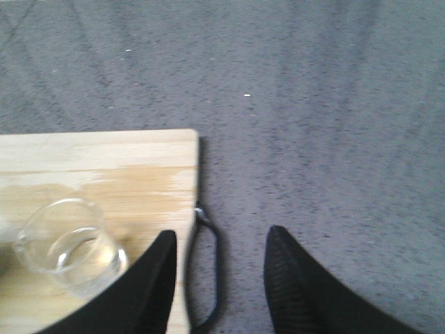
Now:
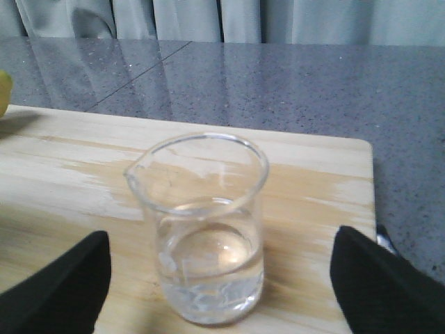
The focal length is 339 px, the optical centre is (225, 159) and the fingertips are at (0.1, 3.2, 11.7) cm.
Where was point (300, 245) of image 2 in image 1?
[149, 231]
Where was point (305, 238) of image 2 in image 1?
[152, 225]
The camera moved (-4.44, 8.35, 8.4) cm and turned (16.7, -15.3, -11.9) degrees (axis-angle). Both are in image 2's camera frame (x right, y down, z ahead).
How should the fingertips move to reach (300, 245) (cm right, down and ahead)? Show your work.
Same point in image 1: (149, 231)
Lens distortion: small
Without the rotation = (149, 231) rotated by (-16.7, 15.3, 11.9) degrees = (213, 330)
Parallax in x = 213 - 300 = -87 px
Pixels from centre = 213 - 225 = -12 px
Depth = (focal length * move right - pixels from centre * move ahead) / parallax = (339 * (-4.44) - (-12) * 8.4) / (-87) = (-1505.16 - (-100.8)) / (-87) = -1404.36 / (-87) = 16.1 cm
Right of the camera = (x - centre x) * depth / focal length = (300 - 225) * 16.1 / 339 = 3.6 cm
Down from the camera = (y - centre y) * depth / focal length = (245 - 159) * 16.1 / 339 = 4.1 cm
Offset = (right, down, depth) - fingertips = (3.6, 4.1, 16.1) - (0.1, 3.2, 11.7) = (3.5, 0.9, 4.4) cm
Between the fingers? no
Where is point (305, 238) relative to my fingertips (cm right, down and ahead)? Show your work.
Same point in image 1: (152, 225)
Lens distortion: small
Without the rotation = (152, 225) rotated by (-16.7, 15.3, 11.9) degrees = (217, 324)
Parallax in x = 217 - 305 = -88 px
Pixels from centre = 217 - 225 = -8 px
Depth = (focal length * move right - pixels from centre * move ahead) / parallax = (339 * (-4.44) - (-8) * 8.4) / (-88) = (-1505.16 - (-67.2)) / (-88) = -1437.96 / (-88) = 16.3 cm
Right of the camera = (x - centre x) * depth / focal length = (305 - 225) * 16.3 / 339 = 3.8 cm
Down from the camera = (y - centre y) * depth / focal length = (238 - 159) * 16.3 / 339 = 3.8 cm
Offset = (right, down, depth) - fingertips = (3.8, 3.8, 16.3) - (0.1, 3.2, 11.7) = (3.7, 0.6, 4.6) cm
Between the fingers? no
